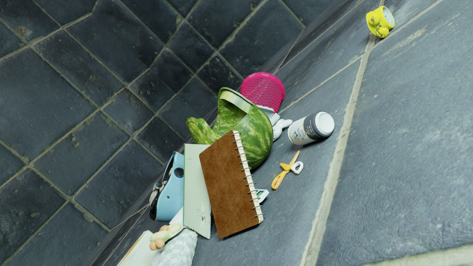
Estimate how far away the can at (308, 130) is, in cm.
84.4
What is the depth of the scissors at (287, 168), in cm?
82.9
